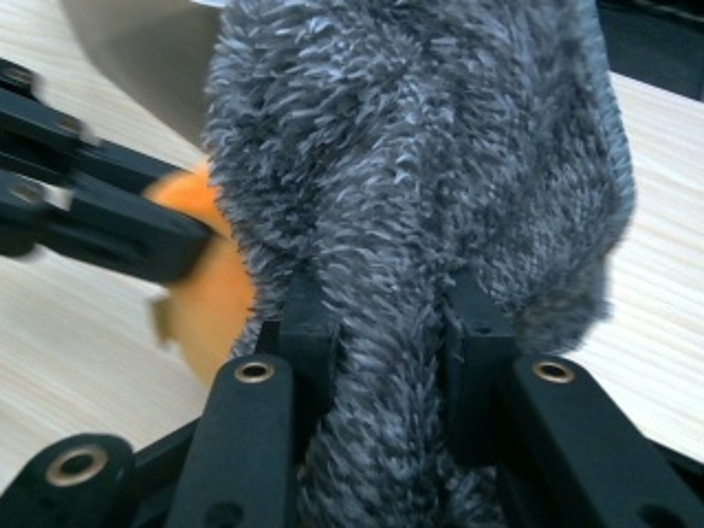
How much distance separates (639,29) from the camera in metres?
1.83

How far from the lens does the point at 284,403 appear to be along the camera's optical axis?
6.3 cm

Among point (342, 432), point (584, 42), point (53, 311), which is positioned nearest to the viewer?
point (342, 432)

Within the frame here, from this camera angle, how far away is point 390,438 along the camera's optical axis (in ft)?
0.25

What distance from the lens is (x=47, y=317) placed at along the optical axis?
23.8cm

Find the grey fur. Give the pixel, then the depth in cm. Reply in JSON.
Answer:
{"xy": [421, 166], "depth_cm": 8.4}

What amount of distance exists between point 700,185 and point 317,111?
38.3cm

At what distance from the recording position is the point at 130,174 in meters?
0.14

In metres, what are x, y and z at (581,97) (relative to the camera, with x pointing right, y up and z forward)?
(0.046, 0.033, 0.097)

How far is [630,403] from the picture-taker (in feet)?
0.83

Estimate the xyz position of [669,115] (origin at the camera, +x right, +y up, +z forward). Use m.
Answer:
(0.269, 0.126, 0.411)

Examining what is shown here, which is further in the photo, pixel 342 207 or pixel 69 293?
pixel 69 293

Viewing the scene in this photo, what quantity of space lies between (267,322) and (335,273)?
17 mm

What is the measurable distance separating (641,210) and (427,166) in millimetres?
315

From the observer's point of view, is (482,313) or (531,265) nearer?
(482,313)

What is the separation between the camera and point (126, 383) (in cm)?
22.5

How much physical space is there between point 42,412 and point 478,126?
226 mm

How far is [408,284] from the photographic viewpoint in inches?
3.22
